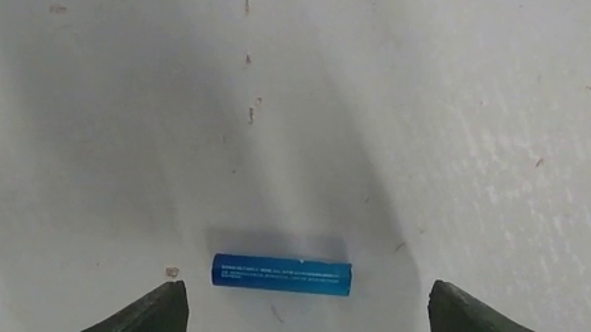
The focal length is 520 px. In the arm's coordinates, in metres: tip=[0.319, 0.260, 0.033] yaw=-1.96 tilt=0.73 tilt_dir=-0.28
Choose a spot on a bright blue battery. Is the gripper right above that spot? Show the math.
Bright blue battery: pixel (234, 270)
Spot straight below the gripper: (311, 285)
Error right in the image ≈ -0.023 m
Error up in the image ≈ 0.004 m
Image right, in the arm's axes = (cos(yaw), sin(yaw)) = (cos(-1.96), sin(-1.96)) = (-0.379, -0.925)
Image up, in the arm's axes = (-sin(yaw), cos(yaw)) = (0.925, -0.379)
Move = error right × image right + error up × image up = -0.023 × (-0.379, -0.925) + 0.004 × (0.925, -0.379) = (0.012, 0.020) m
New position = tip + move = (0.319, 0.260) + (0.012, 0.020) = (0.331, 0.280) m
Length of the move = √(0.012² + 0.020²) = 0.023 m
Lined up (within 0.02 m)? 0.023 ≥ 0.02, so no
